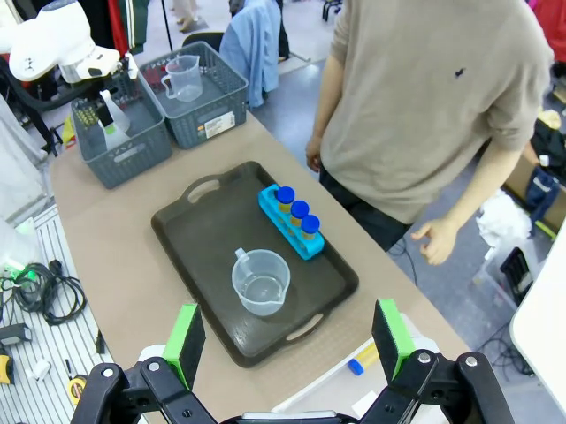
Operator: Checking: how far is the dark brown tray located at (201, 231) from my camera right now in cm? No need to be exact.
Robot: approx. 68 centimetres
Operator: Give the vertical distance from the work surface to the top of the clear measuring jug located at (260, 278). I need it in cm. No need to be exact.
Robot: approx. 12 centimetres
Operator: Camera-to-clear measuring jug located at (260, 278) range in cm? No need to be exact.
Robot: approx. 60 centimetres
